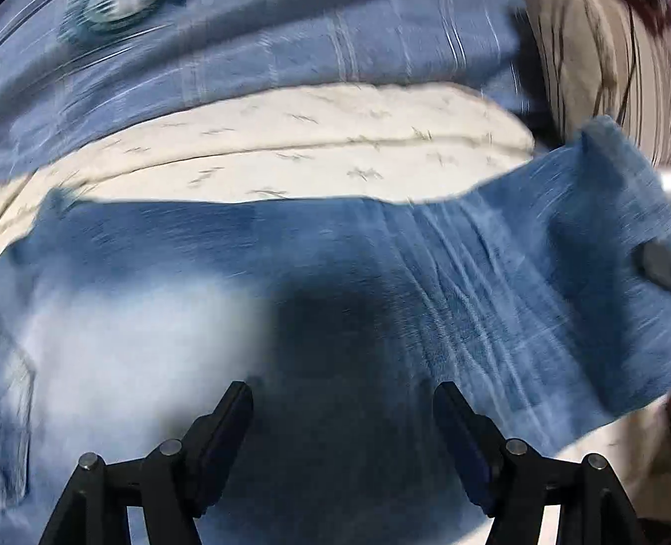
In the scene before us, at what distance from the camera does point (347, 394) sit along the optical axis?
0.404 feet

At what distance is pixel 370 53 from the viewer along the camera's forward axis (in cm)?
27.1

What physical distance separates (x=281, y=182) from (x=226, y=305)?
0.097 metres

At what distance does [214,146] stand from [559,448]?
0.306 metres

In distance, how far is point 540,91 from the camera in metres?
0.346

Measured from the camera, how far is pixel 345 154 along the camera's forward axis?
217 mm

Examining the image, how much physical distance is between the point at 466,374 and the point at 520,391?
0.035m

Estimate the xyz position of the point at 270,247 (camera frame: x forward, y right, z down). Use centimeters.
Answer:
(15.3, -3.3, -1.3)

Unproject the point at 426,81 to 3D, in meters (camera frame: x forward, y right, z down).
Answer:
(0.307, 0.106, -0.234)

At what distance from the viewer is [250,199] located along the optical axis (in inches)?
7.25

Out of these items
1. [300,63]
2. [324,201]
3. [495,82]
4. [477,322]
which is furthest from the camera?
[495,82]

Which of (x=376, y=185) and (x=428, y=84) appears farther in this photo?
(x=428, y=84)

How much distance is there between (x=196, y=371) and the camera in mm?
118

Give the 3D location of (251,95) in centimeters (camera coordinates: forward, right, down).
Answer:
(25.3, -8.0, -17.3)

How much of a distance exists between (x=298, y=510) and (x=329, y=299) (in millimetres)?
96

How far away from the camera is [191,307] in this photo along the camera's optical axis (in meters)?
0.131

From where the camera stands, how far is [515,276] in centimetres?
16.3

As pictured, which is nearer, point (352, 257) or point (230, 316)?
point (230, 316)

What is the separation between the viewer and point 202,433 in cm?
7.5

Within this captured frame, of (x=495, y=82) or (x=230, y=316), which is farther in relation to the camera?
(x=495, y=82)

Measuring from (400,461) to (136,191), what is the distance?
0.769 feet

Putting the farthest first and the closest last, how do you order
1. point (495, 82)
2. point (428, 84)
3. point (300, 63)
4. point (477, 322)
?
point (495, 82)
point (428, 84)
point (300, 63)
point (477, 322)

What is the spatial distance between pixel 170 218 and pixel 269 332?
0.082 m
